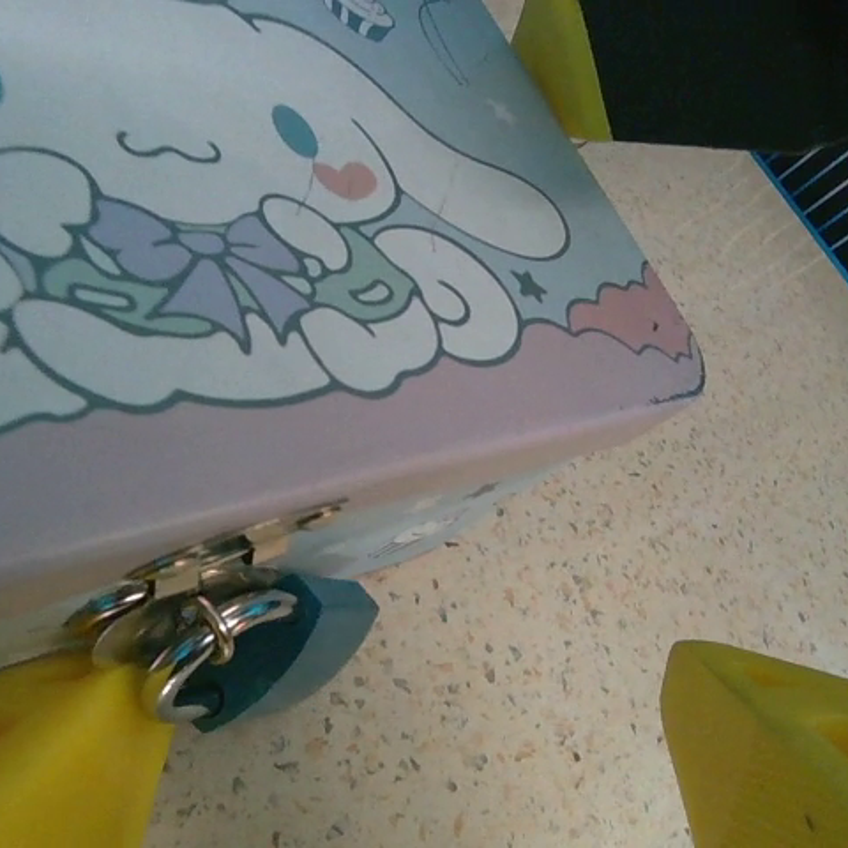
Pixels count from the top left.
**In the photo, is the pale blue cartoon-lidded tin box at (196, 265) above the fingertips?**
Yes

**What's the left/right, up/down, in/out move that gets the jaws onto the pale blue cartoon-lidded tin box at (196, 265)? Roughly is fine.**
1 in left, then 2 in up, then 0 in back

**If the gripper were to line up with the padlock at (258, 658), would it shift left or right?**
Left

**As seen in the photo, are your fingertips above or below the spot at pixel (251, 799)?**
Above

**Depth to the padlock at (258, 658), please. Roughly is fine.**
3 in

